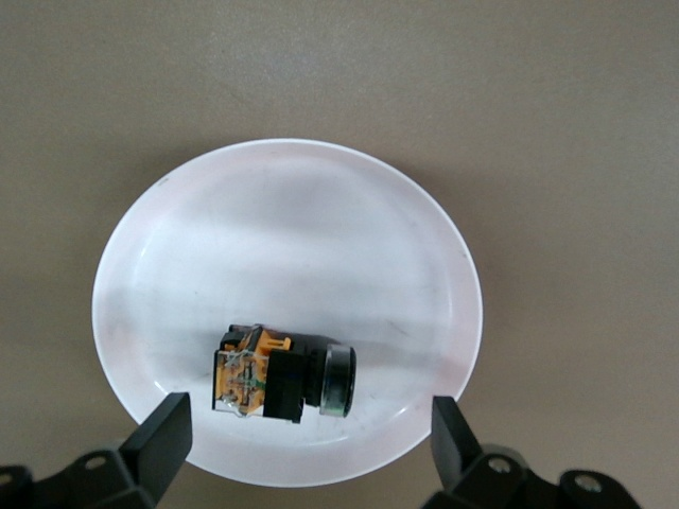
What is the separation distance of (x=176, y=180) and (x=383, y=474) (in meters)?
0.204

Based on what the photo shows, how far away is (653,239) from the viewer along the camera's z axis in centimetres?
21.2

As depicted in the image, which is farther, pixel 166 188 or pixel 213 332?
pixel 213 332

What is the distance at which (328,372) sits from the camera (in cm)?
19.5

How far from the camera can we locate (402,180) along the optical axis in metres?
0.177

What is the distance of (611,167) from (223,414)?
9.43 inches

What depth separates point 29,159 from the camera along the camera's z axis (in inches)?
7.33

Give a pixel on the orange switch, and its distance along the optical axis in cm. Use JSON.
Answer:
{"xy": [281, 371], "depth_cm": 19.2}

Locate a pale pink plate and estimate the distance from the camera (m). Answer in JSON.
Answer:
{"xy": [424, 256], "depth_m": 0.203}

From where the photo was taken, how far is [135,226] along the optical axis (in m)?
0.180

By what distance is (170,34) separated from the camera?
175mm

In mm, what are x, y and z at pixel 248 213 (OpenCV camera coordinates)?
(-44, -20, 195)

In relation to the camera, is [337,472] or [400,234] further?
[337,472]

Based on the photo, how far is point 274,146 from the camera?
172mm

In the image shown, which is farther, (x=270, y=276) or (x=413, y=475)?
(x=413, y=475)

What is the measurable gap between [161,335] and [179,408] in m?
0.082

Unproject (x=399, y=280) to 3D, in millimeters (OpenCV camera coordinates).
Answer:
(29, 12, 210)

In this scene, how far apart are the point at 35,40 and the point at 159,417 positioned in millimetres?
166

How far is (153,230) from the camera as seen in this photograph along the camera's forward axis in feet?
0.624
